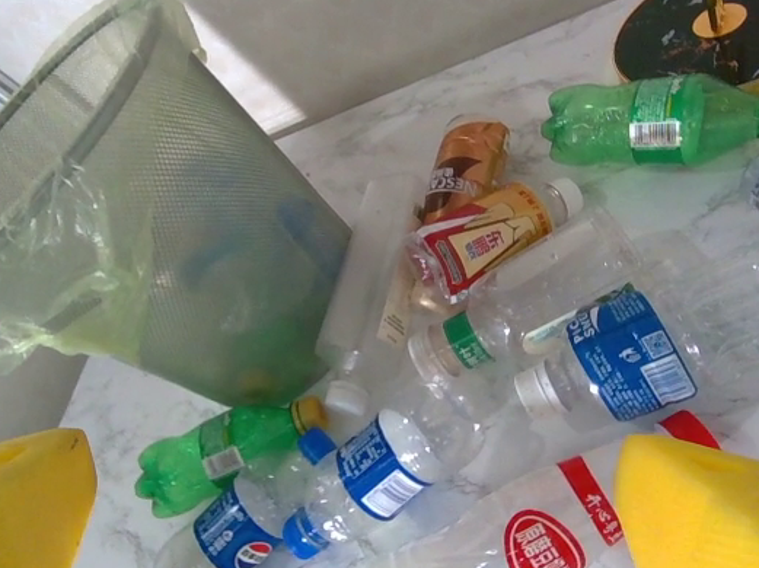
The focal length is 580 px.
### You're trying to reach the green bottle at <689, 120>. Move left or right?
Right

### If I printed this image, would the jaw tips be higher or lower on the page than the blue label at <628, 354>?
Lower

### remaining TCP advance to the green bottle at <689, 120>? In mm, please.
301 mm

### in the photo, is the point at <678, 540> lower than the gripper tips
Yes

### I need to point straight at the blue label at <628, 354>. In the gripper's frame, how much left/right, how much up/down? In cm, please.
Right by 14.4 cm / down by 10.7 cm

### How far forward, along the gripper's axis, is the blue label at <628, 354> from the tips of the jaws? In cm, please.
18.0 cm

